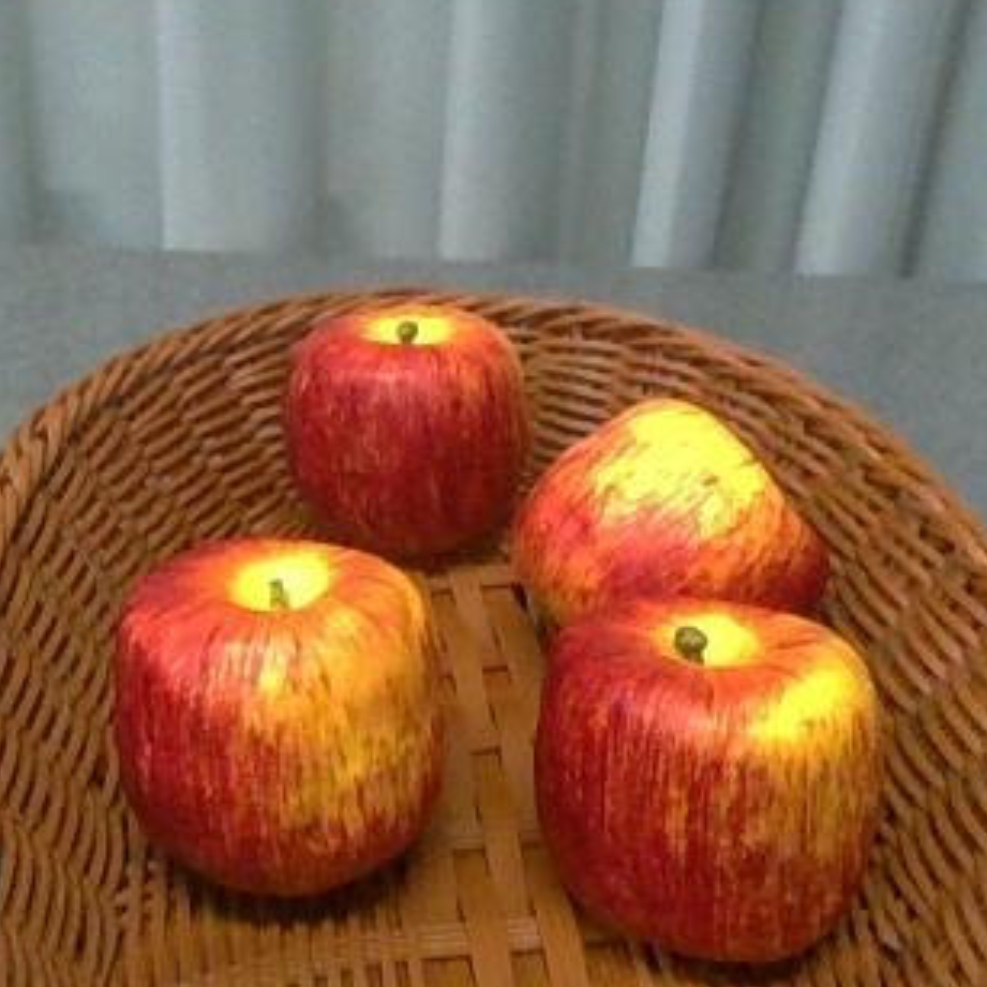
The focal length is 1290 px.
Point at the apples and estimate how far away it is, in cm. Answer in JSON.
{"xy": [278, 708], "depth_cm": 23.3}
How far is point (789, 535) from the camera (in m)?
0.292
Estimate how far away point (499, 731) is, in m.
0.321
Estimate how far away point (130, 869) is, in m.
0.271
